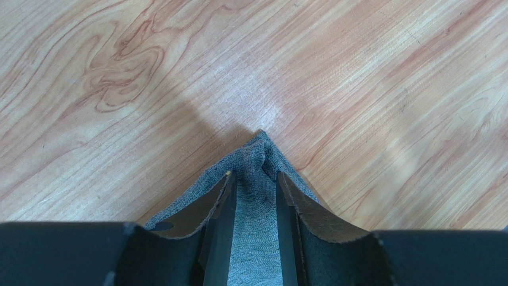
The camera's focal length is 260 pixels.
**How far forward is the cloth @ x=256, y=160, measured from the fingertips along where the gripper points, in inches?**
approximately 0.7 inches

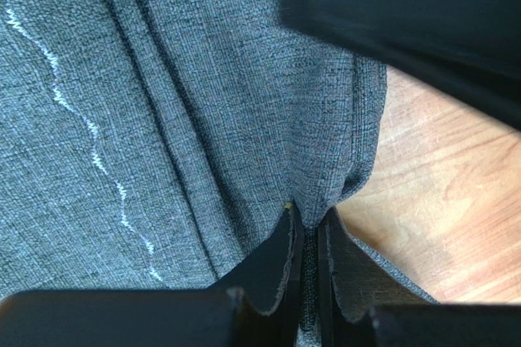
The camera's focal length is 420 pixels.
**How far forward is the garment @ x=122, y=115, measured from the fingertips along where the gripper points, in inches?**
approximately 0.6 inches

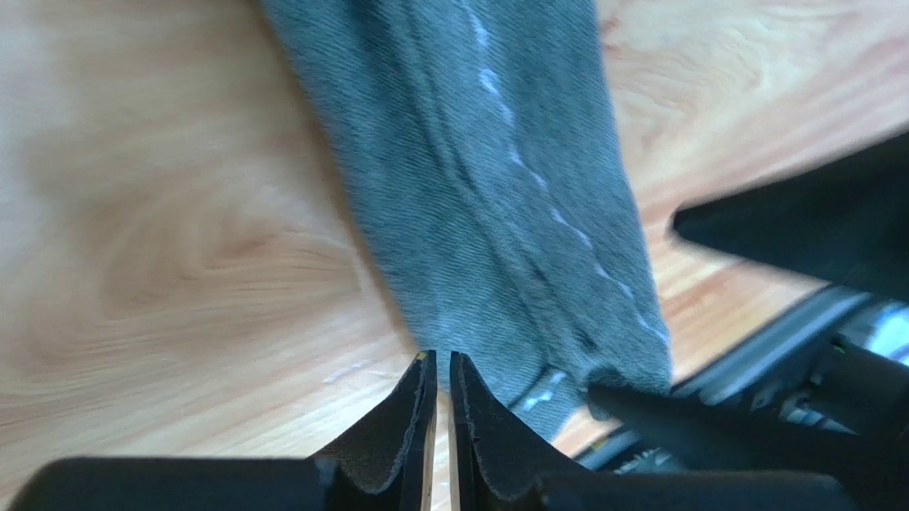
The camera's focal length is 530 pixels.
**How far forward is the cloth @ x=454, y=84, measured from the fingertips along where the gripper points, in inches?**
approximately 2.2 inches

